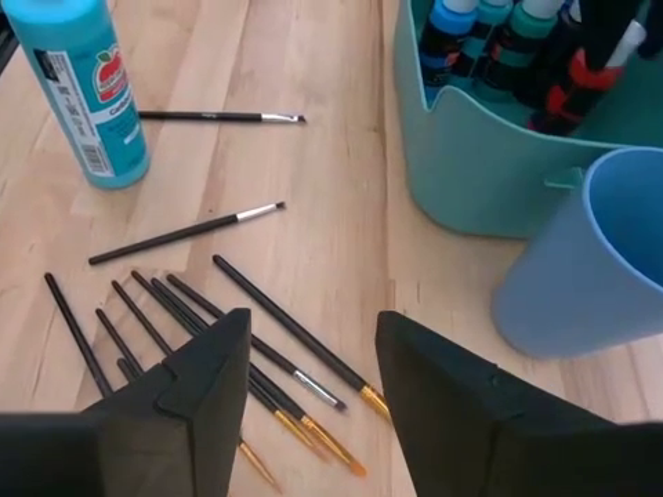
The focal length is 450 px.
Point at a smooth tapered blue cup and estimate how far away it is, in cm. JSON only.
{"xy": [618, 275], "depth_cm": 18.7}
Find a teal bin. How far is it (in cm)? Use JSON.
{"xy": [495, 171], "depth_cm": 25.5}
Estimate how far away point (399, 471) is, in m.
0.250
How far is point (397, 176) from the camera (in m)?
0.354
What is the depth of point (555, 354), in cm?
26.4
